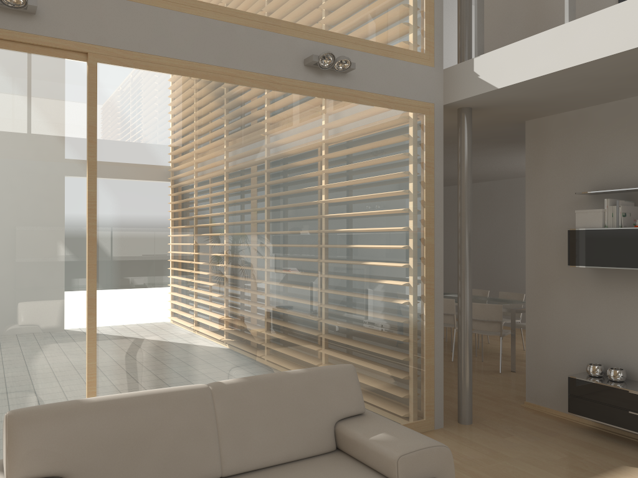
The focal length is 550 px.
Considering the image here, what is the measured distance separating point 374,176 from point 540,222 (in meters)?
1.84

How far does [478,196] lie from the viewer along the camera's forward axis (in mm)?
10721

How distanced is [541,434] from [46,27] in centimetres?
453

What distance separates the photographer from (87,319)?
10.5 feet

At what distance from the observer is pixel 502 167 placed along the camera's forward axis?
27.8 feet

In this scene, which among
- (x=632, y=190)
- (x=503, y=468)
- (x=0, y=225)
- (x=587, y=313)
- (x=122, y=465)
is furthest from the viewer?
(x=587, y=313)

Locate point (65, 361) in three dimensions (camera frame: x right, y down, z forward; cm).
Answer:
(-145, 70, 315)

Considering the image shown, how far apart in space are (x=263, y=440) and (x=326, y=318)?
1.38 m

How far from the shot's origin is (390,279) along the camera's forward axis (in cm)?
433

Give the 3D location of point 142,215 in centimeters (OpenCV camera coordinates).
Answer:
(-107, -14, 335)

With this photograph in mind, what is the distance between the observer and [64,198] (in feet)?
10.3

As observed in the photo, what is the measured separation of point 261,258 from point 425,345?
5.42ft

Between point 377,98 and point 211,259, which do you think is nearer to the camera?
point 211,259

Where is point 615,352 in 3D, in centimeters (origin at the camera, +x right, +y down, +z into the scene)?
(241, 92, 448)

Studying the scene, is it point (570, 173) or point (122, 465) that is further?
point (570, 173)

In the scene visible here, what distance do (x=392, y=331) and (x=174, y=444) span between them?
2.20 m

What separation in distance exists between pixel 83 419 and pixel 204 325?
1.21m

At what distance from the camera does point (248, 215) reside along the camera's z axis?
12.2 ft

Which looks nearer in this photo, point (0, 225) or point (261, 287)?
point (0, 225)

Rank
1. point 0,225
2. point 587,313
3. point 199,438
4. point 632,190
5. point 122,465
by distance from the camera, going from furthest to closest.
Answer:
1. point 587,313
2. point 632,190
3. point 0,225
4. point 199,438
5. point 122,465

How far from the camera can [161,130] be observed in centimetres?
341

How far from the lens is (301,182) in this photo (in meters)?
3.92

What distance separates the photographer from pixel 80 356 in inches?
126
